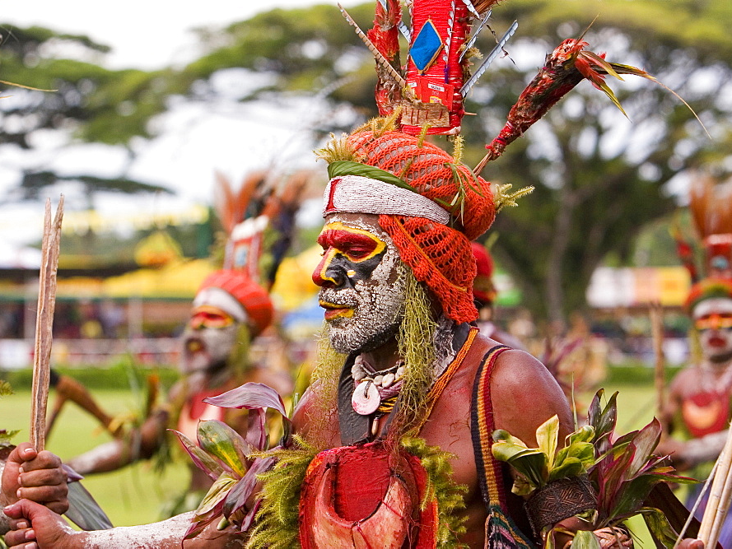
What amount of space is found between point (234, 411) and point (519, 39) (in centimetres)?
1971

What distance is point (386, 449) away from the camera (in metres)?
2.57

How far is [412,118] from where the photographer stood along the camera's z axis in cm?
290

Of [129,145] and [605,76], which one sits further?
[129,145]

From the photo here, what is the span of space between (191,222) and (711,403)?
1197 inches

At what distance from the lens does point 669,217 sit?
26.6m

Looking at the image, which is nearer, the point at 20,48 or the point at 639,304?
the point at 20,48

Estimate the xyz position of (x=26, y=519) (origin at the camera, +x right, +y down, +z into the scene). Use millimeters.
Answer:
(-979, 708, 2706)

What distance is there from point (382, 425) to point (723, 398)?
184 inches

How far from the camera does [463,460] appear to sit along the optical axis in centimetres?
248

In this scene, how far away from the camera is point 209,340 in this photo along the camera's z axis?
6.09 meters

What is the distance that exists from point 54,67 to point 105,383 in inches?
377

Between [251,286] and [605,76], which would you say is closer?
[605,76]

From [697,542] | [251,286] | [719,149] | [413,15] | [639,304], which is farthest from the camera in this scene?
[639,304]

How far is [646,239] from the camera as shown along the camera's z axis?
61.3 metres

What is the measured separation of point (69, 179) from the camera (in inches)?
1109

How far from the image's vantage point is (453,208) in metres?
2.70

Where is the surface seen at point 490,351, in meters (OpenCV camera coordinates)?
(0.35, 0.22, 2.61)

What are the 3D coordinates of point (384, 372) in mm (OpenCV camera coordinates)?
(55, 283, 2697)

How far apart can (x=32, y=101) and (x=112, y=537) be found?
25539 mm

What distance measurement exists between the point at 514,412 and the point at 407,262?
0.51 meters

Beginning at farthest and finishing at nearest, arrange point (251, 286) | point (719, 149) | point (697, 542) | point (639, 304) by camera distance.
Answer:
point (639, 304) → point (719, 149) → point (251, 286) → point (697, 542)

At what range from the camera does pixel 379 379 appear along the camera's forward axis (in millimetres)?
2679
